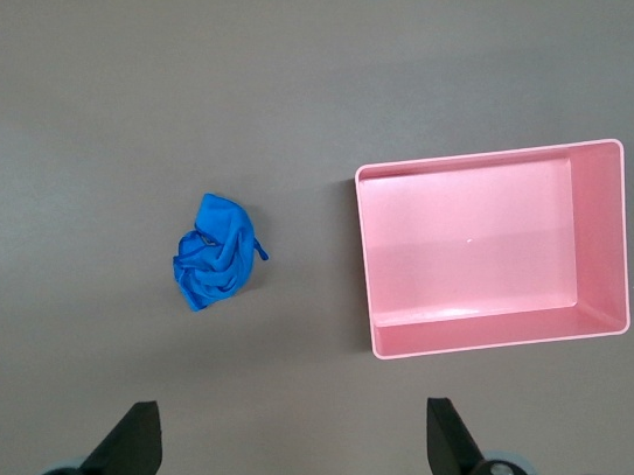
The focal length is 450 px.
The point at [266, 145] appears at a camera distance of 63.1 centimeters.
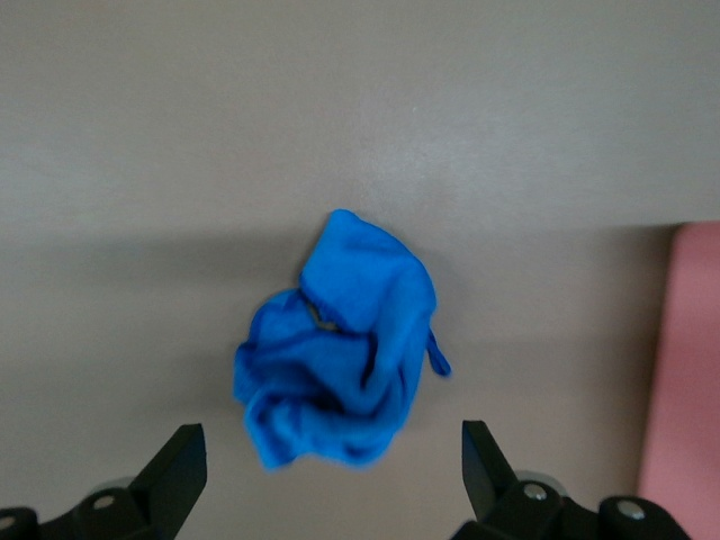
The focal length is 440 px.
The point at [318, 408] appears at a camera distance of 23.4 centimeters.
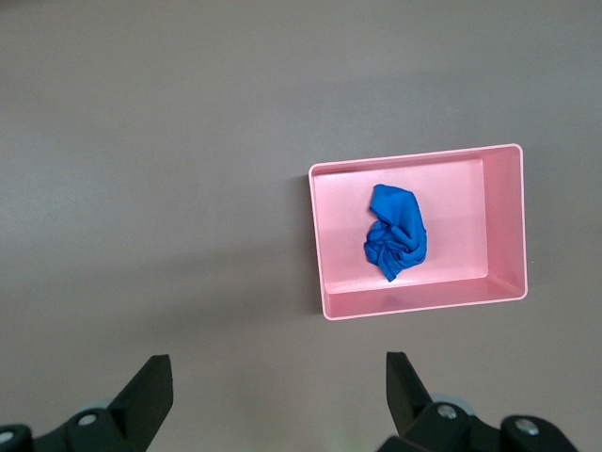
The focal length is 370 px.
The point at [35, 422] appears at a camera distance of 68.4 centimeters.
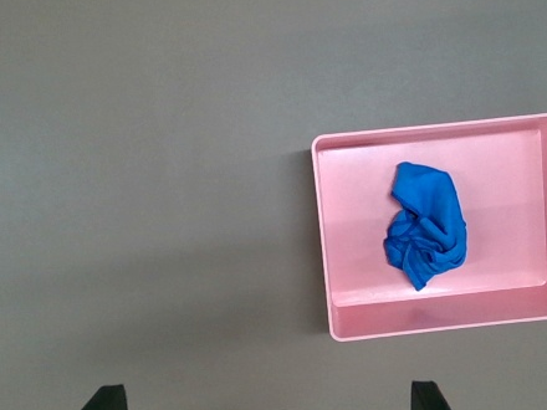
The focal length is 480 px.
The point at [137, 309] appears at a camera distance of 66.5 centimeters.
